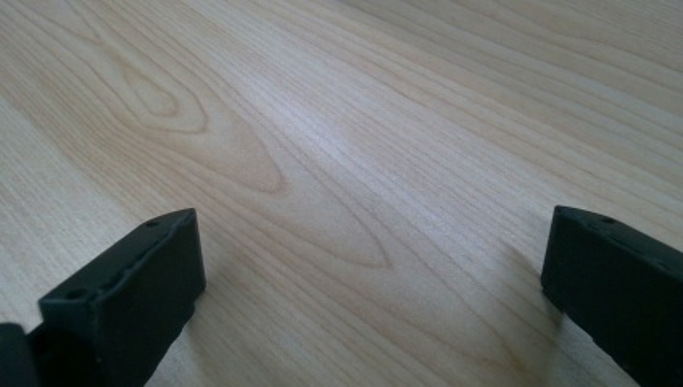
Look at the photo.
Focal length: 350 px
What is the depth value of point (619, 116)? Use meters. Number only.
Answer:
0.124
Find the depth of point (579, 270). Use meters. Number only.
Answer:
0.073
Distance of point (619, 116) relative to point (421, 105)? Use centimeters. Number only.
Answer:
7.1
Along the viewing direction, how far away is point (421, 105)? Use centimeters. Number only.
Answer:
12.5
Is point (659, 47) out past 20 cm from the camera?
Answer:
Nope
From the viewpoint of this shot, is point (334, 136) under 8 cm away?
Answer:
Nope
